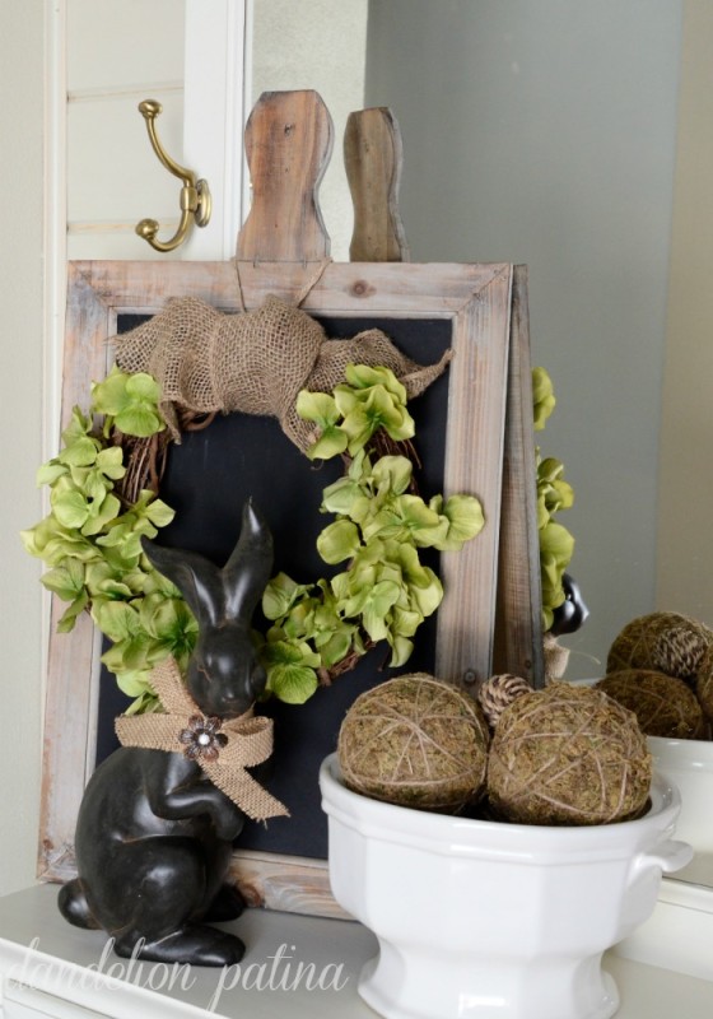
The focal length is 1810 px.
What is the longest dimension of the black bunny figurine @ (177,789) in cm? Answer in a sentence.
The span of the black bunny figurine @ (177,789) along its longest direction is 31 cm.
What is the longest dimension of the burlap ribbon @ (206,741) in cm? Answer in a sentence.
The span of the burlap ribbon @ (206,741) along its longest direction is 12 cm.
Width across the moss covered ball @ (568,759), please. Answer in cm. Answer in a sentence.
A grasp on the moss covered ball @ (568,759) requires a jaw opening of about 10 cm.
